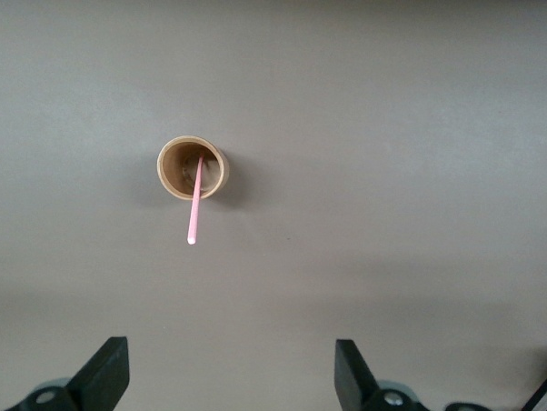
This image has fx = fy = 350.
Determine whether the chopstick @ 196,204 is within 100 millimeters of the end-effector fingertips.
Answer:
No.
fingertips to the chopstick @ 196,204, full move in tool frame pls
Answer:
57 millimeters to the left, 50 millimeters up, 240 millimeters forward.
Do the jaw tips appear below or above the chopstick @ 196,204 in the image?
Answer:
Below.
